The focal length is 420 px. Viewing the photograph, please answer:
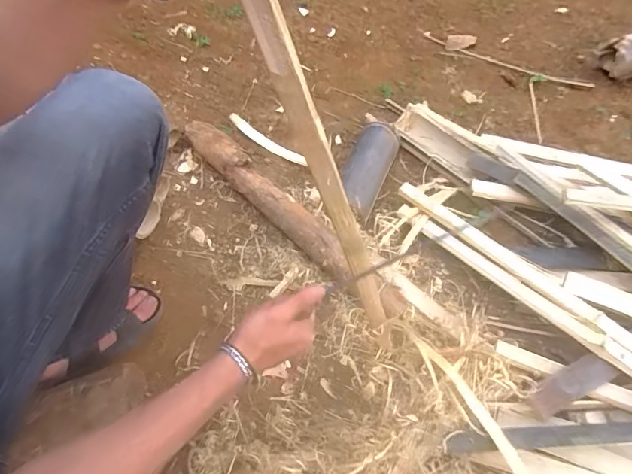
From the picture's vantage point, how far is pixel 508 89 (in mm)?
1095

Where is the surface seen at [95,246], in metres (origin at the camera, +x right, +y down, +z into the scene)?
(-0.243, 0.010, 0.464)

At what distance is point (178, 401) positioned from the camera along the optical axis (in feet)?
1.301

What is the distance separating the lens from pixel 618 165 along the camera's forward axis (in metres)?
0.948

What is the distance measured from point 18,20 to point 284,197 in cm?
54.7

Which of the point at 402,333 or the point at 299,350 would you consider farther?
the point at 402,333

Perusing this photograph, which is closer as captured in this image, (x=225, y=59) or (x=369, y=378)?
(x=369, y=378)

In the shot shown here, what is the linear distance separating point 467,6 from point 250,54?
2.218 feet

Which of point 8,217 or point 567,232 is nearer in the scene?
point 8,217

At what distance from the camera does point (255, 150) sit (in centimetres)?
94.9

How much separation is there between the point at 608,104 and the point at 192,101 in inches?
40.97

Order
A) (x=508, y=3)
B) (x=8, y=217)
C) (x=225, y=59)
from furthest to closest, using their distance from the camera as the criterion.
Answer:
(x=508, y=3) > (x=225, y=59) > (x=8, y=217)

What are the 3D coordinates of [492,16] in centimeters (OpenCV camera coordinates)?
(52.1, -65.0, 124.5)

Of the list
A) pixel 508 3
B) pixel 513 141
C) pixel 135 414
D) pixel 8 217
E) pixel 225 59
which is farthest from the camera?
pixel 508 3

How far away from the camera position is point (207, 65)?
3.551ft

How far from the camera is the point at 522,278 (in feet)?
2.472

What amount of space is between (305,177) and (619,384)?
66.9 centimetres

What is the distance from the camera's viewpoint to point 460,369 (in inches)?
26.68

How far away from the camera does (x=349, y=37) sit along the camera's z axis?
117.3cm

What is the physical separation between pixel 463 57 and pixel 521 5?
323 mm

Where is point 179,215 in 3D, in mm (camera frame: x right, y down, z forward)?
(-274, -43, 845)

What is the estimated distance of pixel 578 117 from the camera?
1.053 m

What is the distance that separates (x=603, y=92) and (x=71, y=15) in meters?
1.228
